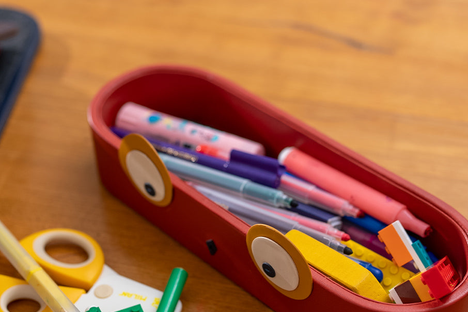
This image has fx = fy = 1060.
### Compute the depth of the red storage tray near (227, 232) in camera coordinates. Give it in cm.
Approximately 57.3 cm

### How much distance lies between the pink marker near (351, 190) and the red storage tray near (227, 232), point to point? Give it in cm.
Approximately 7.7 cm

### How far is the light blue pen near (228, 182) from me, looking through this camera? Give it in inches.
Approximately 24.1 in

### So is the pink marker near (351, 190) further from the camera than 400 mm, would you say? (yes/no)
Yes

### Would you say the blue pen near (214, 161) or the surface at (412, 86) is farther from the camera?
The surface at (412, 86)

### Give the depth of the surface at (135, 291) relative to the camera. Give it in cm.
Approximately 58.6 cm

